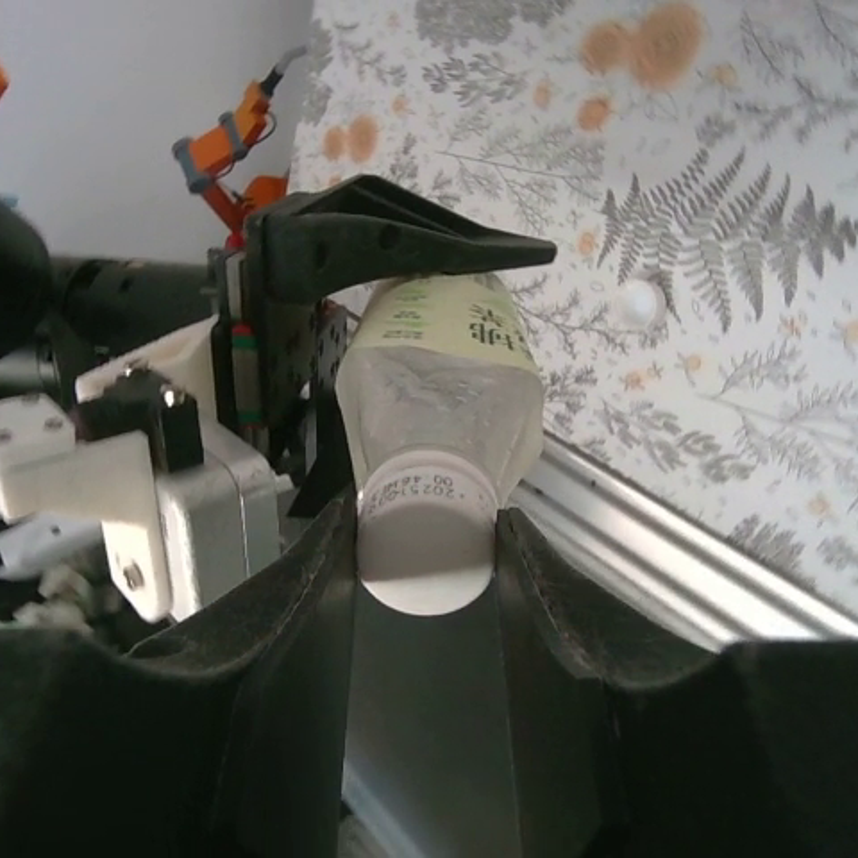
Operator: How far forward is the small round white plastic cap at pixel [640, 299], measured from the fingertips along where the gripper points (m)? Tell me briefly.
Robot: 0.268 meters.
